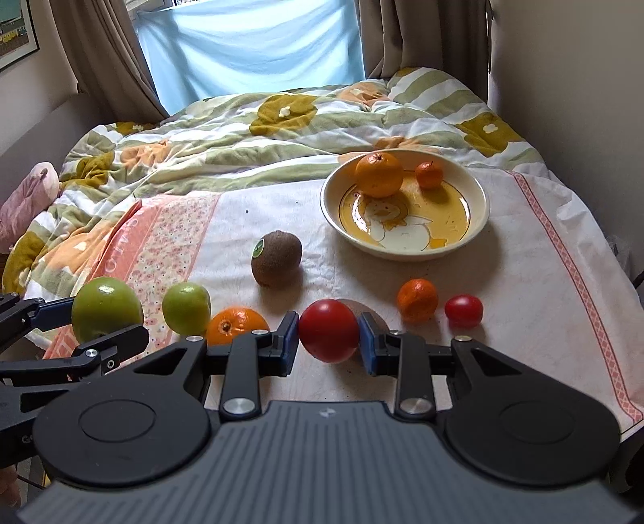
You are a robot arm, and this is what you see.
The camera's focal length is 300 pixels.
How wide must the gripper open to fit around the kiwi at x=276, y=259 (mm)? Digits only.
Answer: 47
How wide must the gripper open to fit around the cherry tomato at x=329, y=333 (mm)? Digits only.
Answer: 27
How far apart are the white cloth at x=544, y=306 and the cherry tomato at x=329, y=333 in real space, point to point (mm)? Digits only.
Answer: 246
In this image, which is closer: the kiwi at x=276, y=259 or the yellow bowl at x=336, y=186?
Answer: kiwi
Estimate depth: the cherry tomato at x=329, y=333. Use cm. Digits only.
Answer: 12.7
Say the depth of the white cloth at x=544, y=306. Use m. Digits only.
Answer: 0.240
